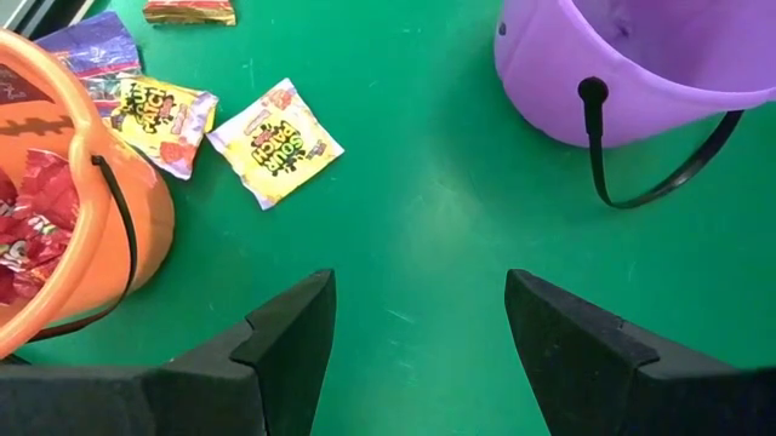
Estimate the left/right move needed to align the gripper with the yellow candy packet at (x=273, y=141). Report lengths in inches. My estimate is 4.0 inches left.
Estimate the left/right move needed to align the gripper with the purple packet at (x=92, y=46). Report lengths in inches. My estimate is 9.8 inches left.
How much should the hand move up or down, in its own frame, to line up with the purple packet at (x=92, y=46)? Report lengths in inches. You'd move 3.2 inches up.
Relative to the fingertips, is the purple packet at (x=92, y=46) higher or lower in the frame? The purple packet at (x=92, y=46) is higher in the frame.
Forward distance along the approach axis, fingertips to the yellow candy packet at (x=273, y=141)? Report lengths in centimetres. Approx. 21.3 centimetres.
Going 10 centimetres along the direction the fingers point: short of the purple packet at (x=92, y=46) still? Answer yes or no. Yes.
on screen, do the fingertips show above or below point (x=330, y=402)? The fingertips appear above point (x=330, y=402) in the photo.
